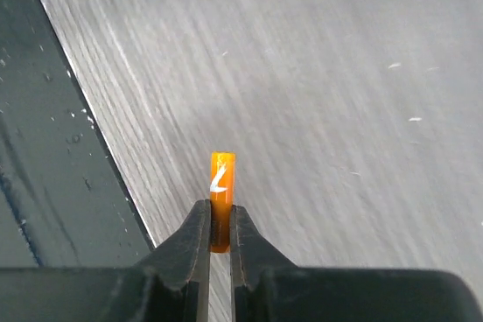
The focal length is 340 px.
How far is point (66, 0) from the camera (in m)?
0.190
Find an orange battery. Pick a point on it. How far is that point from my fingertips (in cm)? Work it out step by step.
Where the fingertips would meet: pixel (220, 211), depth ~ 14.9 cm
Orange battery: pixel (222, 164), depth ~ 14.0 cm
Forward = object depth - fingertip depth = 14.0 - 14.9 = -0.9 cm
Right of the fingertips ~ 0.1 cm
Down from the fingertips ~ -2.1 cm
Total distance = sqrt(forward**2 + right**2 + down**2) = sqrt((-0.9)**2 + 0.1**2 + (-2.1)**2) = 2.3 cm
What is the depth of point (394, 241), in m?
0.203
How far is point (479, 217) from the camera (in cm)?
20.6
